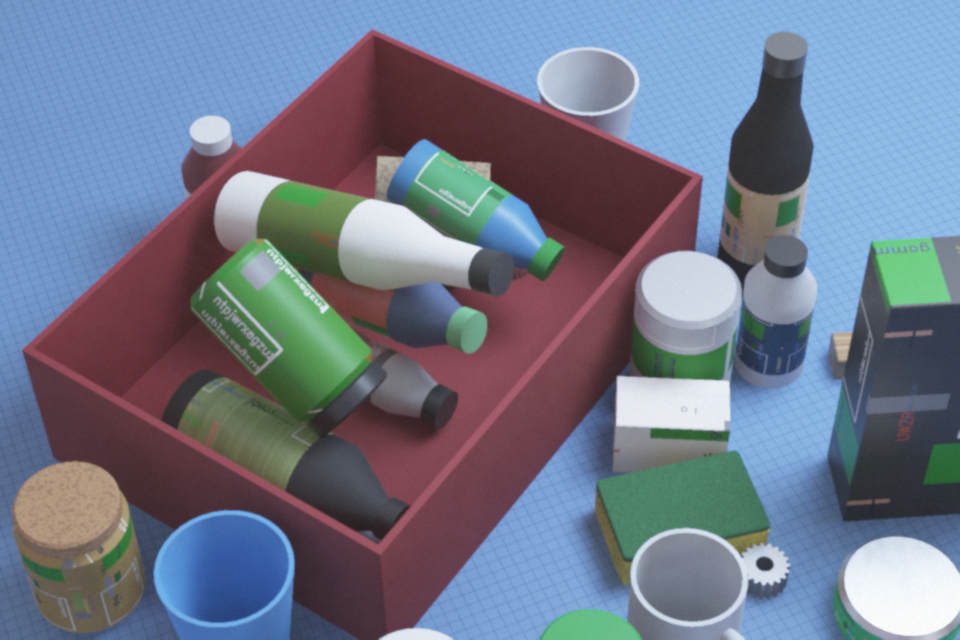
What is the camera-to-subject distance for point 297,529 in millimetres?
1228

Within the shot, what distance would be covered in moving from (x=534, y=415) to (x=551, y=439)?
0.185ft

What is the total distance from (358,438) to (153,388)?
16.2cm

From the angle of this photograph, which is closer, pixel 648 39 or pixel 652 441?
pixel 652 441

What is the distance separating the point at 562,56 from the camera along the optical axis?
1.530 meters

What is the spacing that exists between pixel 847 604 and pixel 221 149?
1.850 ft

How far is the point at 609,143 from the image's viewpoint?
4.688ft

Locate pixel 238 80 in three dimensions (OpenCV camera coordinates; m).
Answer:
(-0.208, -0.207, 1.655)

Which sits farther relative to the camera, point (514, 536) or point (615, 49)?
point (615, 49)

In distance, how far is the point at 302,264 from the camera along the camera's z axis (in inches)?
53.40

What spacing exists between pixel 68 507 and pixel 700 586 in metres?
0.410

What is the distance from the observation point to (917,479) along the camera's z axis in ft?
4.296

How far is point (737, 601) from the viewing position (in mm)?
1166

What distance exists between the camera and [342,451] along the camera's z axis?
1.290m

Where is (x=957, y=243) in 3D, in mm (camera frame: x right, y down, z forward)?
(301, -48, 1208)

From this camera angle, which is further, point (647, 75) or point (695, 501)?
point (647, 75)

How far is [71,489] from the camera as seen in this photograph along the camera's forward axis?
1.241 m

